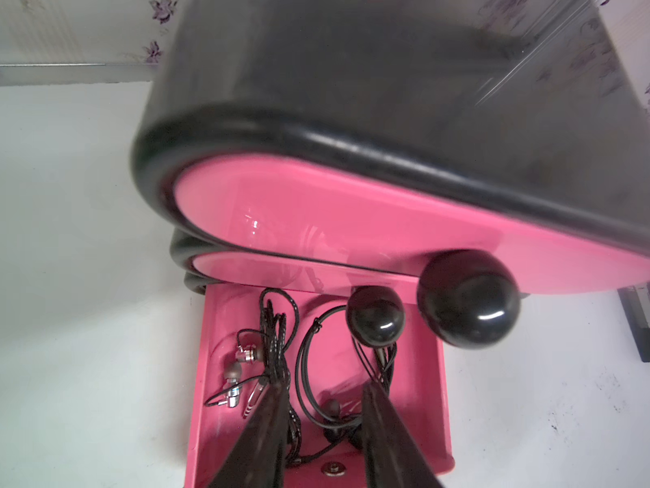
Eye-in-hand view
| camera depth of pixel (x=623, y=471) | 0.298 metres. |
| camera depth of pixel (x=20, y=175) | 0.188 metres. |
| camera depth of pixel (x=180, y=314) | 0.195 metres. |
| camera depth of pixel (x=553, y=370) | 0.306 metres. |
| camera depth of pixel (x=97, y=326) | 0.178 metres. |
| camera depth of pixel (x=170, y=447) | 0.172 metres. |
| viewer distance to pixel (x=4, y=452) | 0.149 metres. |
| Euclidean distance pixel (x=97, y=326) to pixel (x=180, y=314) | 0.048 metres. |
